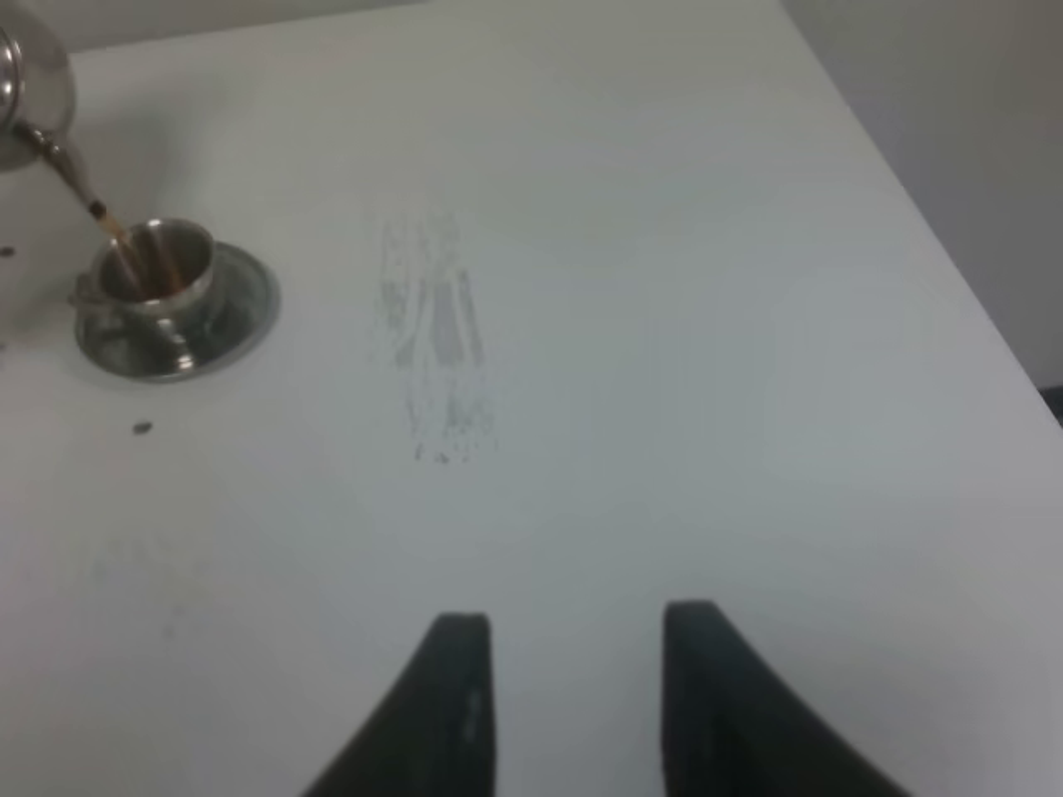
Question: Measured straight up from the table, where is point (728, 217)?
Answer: ~0 millimeters

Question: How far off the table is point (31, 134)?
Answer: ~110 millimeters

